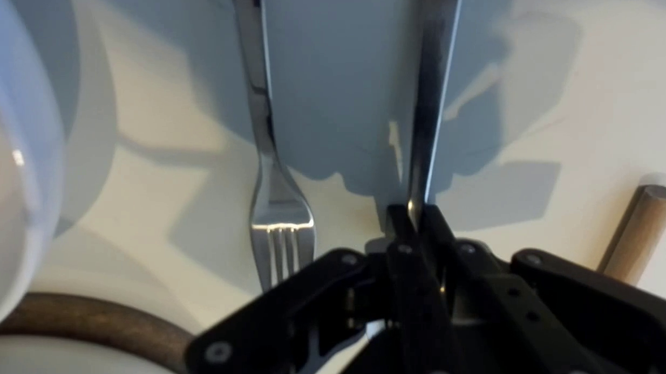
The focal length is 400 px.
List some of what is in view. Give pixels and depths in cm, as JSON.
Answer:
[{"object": "bowl", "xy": [42, 156], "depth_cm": 9.6}, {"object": "fork", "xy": [283, 220], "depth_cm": 16.4}]

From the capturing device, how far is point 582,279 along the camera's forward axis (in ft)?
0.353

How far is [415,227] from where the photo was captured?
6.33 inches

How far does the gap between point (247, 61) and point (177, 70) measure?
25 mm

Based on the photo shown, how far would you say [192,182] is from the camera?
16.0 cm

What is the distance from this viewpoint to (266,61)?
0.134 m

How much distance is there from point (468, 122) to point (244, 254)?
11.2cm

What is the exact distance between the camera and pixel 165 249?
17.9cm

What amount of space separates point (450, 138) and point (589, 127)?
5.4cm

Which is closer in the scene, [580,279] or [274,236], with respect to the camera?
[580,279]

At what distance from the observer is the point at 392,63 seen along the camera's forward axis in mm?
137

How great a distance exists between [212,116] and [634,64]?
0.152 m

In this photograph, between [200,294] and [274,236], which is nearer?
[274,236]

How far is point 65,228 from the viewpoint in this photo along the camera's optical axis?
0.562 feet

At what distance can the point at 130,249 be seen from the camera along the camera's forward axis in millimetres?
178

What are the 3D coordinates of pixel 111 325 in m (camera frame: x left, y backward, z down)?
(0.105, -0.190, 0.066)

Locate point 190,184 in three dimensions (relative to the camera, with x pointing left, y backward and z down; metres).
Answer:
(0.057, -0.161, -0.001)
